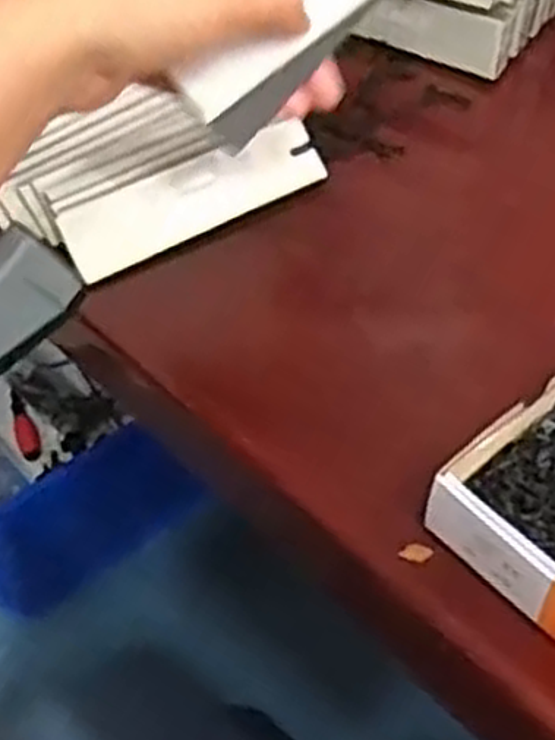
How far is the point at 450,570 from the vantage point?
37.0 cm

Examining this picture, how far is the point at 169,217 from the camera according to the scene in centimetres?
46.9

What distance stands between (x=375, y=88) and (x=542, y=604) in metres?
0.302

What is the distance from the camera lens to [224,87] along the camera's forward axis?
387mm

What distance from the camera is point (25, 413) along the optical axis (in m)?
1.146

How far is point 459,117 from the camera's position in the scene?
545mm

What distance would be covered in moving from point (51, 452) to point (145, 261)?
704 millimetres

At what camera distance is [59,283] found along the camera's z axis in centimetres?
32.7

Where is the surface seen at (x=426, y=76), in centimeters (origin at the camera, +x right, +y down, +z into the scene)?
(7.6, -15.2, 56.2)

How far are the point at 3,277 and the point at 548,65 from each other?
1.361 feet

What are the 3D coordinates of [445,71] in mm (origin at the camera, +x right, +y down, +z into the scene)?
(85, -155, 560)

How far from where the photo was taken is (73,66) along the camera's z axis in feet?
1.084

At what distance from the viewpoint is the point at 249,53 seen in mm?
388

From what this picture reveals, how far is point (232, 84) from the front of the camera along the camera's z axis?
388 mm

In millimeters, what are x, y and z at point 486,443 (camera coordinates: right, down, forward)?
(70, 25, 375)

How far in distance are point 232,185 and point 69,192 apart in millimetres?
74
